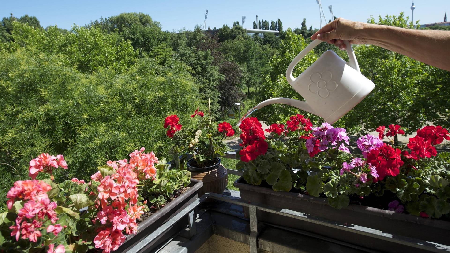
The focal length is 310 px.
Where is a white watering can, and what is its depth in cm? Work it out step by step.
Position in the image: (326, 84)
Opposite edges: (256, 106), (370, 80)
Apparent size = sqrt((370 - 256)**2 + (106 - 80)**2) = 117 px
Actual size ~ 34.0 cm
Depth = focal length * actual size / apparent size = 310 * 34.0 / 117 = 90.1 cm
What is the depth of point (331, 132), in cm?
108.9
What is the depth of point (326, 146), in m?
1.09
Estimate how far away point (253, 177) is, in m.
1.11
